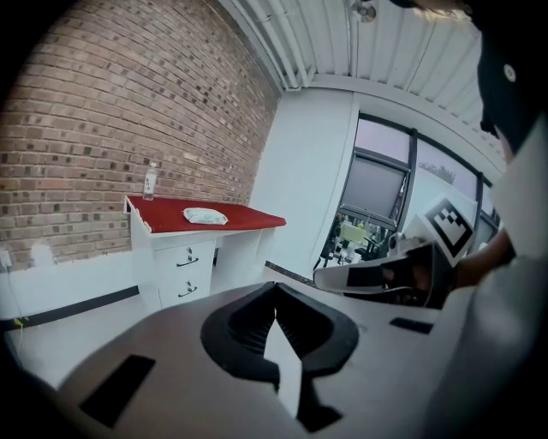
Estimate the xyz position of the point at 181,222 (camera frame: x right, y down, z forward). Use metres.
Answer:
(-0.373, 0.016, 0.463)

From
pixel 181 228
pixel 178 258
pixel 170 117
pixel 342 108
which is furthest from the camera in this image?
pixel 342 108

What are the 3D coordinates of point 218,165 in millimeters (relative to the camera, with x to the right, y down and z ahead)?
(-526, -522, 1156)

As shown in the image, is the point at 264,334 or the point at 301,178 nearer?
the point at 264,334

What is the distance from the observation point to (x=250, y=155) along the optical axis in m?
1.524

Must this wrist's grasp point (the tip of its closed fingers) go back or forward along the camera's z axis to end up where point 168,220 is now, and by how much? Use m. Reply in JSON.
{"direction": "forward", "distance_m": 0.324}

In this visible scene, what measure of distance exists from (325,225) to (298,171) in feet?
2.452

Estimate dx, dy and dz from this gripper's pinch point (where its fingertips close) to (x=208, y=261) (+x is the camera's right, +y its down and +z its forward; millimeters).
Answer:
(-362, 181, 542)

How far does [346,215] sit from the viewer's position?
5.343 feet

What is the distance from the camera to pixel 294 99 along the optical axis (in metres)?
1.519

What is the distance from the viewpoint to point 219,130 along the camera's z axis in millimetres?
1007

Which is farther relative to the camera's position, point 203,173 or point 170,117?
point 203,173

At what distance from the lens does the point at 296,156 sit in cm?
155.6

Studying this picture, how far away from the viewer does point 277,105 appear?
5.280 ft

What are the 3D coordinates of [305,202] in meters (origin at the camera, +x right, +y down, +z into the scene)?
(0.395, -0.194, 1.548)

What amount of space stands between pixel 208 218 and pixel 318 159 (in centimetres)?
144.2

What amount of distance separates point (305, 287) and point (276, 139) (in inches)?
79.20

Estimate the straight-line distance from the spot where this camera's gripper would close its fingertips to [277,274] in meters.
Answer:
1.664

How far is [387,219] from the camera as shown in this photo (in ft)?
4.676

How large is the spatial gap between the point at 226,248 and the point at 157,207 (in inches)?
33.81

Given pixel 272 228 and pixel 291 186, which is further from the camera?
pixel 291 186

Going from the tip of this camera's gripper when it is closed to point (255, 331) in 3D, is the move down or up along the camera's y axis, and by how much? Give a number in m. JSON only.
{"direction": "down", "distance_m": 0.027}

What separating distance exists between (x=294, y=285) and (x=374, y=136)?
2387 millimetres

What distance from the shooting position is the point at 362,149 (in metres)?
1.485

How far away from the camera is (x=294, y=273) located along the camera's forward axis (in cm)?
161.6

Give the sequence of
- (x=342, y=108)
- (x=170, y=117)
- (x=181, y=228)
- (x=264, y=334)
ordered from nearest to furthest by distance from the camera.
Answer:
(x=264, y=334)
(x=181, y=228)
(x=170, y=117)
(x=342, y=108)

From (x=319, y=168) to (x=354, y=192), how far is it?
2.134 ft
